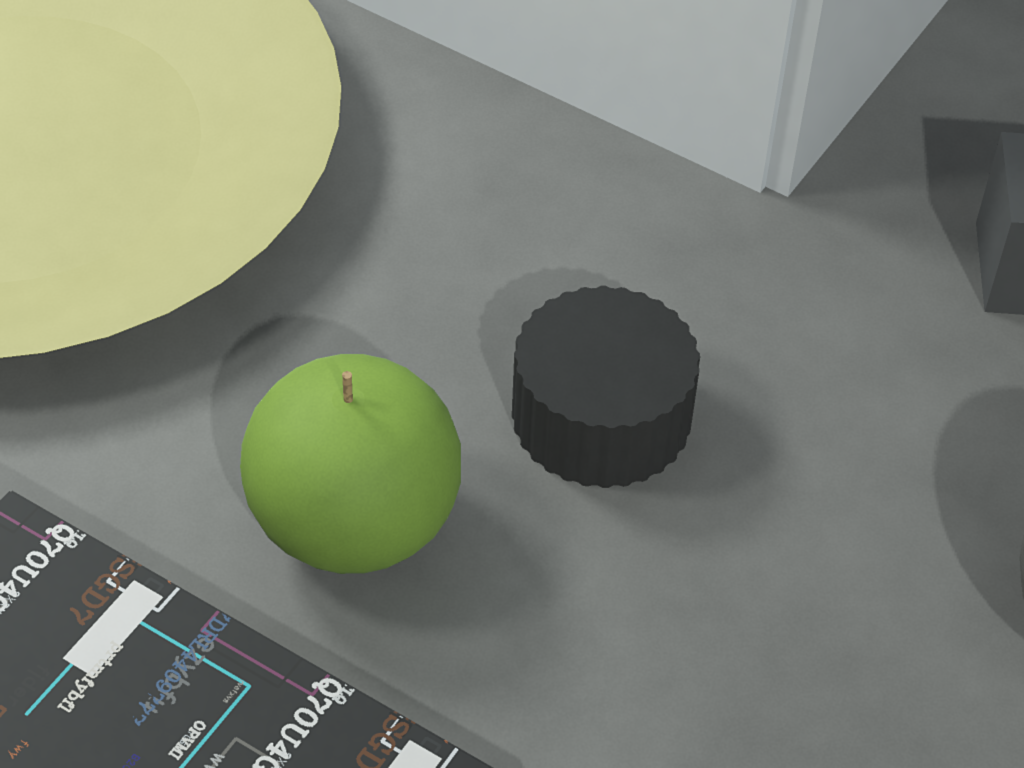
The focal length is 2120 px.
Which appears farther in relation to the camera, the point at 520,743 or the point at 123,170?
the point at 123,170

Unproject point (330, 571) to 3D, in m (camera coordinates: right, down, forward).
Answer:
(-0.049, 0.051, 0.578)

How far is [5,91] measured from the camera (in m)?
0.71

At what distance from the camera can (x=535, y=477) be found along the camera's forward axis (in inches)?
24.22

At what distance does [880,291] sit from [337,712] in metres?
0.24

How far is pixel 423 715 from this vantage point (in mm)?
564

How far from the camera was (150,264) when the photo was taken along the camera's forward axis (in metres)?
0.65

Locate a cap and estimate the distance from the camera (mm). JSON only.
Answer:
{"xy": [604, 386], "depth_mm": 601}

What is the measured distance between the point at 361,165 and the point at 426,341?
0.08m

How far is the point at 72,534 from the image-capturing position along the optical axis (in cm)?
56.4

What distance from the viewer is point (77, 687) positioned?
53.5cm

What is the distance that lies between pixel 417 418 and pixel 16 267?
0.17 metres

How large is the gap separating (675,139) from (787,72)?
0.183ft

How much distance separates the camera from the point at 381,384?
565 mm

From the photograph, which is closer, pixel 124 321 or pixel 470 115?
pixel 124 321

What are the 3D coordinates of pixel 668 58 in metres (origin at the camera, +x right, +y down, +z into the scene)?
(0.050, -0.104, 0.675)

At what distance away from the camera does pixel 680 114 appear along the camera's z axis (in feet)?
2.26

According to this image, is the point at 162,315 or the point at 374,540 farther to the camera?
the point at 162,315
